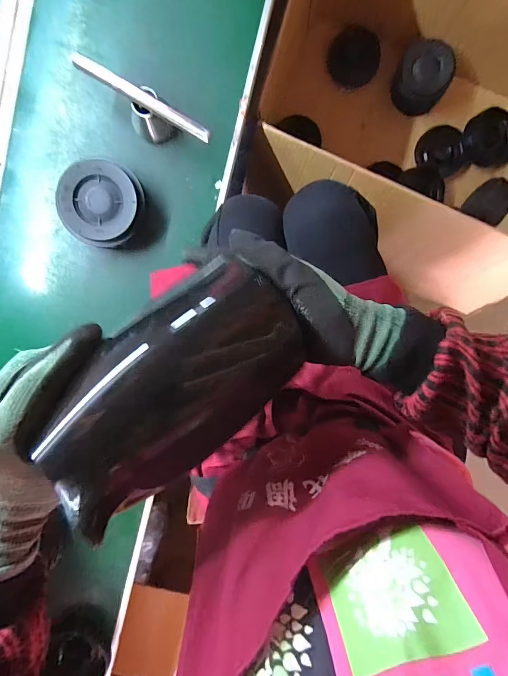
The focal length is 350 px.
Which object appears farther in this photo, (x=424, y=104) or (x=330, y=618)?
(x=424, y=104)

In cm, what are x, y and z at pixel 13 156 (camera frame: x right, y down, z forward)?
(-36.4, -27.5, 53.3)

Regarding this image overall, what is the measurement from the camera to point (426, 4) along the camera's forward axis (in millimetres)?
754

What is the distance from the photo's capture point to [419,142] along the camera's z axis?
90.8cm

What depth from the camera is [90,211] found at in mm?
502

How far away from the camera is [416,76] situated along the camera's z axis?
2.622ft

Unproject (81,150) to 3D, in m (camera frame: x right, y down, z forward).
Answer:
(-0.263, -0.285, 0.536)

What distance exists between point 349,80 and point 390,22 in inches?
5.08

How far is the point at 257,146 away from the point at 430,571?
0.670 meters

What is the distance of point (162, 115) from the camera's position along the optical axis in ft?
1.572

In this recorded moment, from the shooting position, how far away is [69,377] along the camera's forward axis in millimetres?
225

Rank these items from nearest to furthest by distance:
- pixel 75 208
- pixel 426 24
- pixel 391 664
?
pixel 391 664, pixel 75 208, pixel 426 24

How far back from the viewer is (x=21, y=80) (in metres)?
0.519

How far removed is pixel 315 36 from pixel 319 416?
2.828ft

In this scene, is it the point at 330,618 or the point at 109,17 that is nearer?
the point at 330,618

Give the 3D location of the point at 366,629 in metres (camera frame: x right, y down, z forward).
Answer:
(0.055, 0.142, 0.171)

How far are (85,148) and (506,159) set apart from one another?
0.988 m

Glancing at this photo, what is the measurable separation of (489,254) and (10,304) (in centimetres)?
81.4

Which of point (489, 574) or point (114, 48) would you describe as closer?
point (489, 574)

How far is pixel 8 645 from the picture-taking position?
0.756 feet

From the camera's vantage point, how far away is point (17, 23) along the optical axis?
1.666ft

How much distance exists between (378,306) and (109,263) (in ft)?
1.436

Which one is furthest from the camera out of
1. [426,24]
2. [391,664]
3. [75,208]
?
[426,24]
